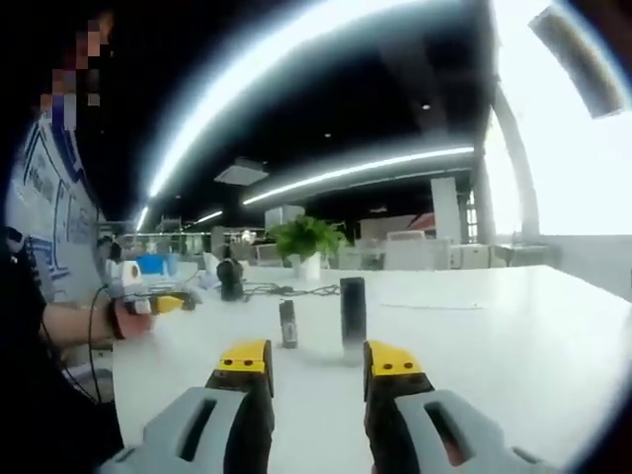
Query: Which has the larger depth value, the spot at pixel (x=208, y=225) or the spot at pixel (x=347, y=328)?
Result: spot at pixel (x=208, y=225)
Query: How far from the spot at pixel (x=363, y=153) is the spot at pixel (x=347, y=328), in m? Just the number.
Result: 3.8
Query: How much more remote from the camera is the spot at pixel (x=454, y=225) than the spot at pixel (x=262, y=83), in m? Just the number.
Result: 2.2
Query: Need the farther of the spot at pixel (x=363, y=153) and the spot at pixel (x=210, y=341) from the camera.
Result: spot at pixel (x=363, y=153)
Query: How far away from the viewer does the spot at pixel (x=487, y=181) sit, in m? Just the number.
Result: 3.0
